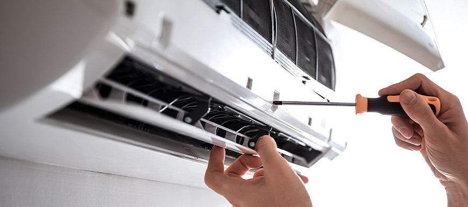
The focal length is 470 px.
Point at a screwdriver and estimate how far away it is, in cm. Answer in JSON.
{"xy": [374, 105], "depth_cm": 59.7}
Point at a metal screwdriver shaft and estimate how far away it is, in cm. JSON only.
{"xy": [313, 104], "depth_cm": 59.8}
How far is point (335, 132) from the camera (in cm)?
73.3
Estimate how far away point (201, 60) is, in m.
0.454
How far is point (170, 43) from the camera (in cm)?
42.3
